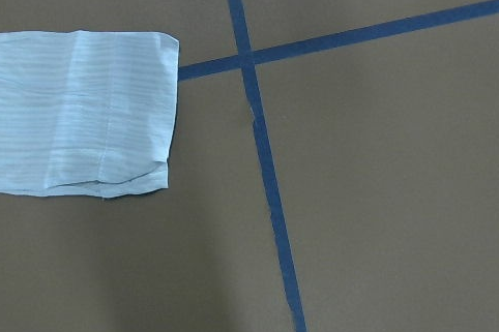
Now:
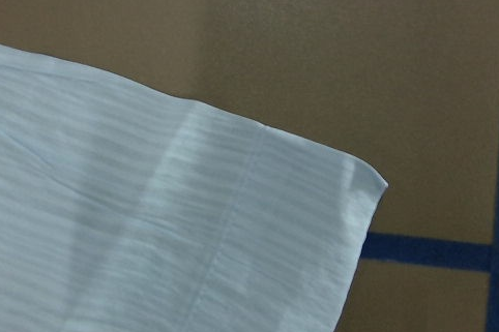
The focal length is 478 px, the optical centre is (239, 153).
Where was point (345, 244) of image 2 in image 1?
[167, 75]
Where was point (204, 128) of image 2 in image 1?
[86, 43]
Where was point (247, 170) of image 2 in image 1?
[113, 55]
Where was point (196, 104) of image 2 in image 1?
[79, 32]
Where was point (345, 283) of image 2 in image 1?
[173, 94]
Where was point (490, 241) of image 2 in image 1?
[236, 52]
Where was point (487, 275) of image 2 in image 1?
[239, 69]
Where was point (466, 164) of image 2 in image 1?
[214, 20]
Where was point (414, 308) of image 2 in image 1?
[210, 95]
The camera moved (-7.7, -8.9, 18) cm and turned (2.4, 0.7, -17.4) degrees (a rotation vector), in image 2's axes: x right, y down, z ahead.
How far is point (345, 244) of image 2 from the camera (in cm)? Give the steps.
Same point in image 1: (167, 75)
Lens distortion: small
Corrected for the turn = (167, 75) rotated by (-2.4, -0.7, 17.4) degrees = (185, 76)
Shift in y = 76 − 244 = -168 px
Pixels from centre = 76 − 153 = -77 px
Depth = (focal length × move down − pixels from centre × move ahead) ÷ shift = (478 × (-8.9) − (-77) × 18) ÷ (-168) = (-4254.2 − (-1386)) ÷ (-168) = -2868.2 ÷ (-168) = 17.1 cm
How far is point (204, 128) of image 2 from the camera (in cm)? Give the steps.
Same point in image 1: (86, 43)
Lens distortion: small
Corrected for the turn = (86, 43) rotated by (-2.4, -0.7, 17.4) degrees = (118, 22)
Shift in y = 22 − 128 = -106 px
Pixels from centre = 22 − 153 = -131 px
Depth = (focal length × move down − pixels from centre × move ahead) ÷ shift = (478 × (-8.9) − (-131) × 18) ÷ (-106) = (-4254.2 − (-2358)) ÷ (-106) = -1896.2 ÷ (-106) = 17.9 cm
